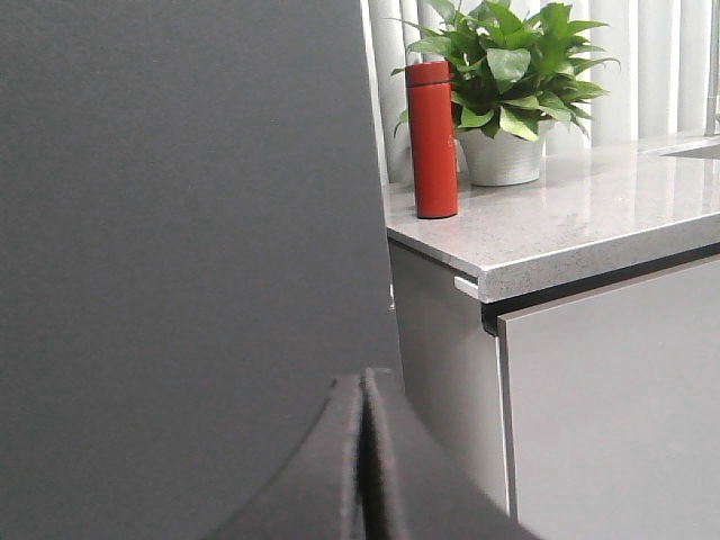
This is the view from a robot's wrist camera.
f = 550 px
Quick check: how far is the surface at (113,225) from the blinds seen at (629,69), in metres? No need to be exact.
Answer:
1.55 metres.
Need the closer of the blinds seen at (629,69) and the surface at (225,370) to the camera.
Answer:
The surface at (225,370).
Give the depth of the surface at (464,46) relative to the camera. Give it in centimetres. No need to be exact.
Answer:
106 centimetres.
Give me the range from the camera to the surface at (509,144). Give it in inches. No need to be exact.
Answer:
43 inches.
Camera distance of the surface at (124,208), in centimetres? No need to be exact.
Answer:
43 centimetres.
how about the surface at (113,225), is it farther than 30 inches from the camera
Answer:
No.
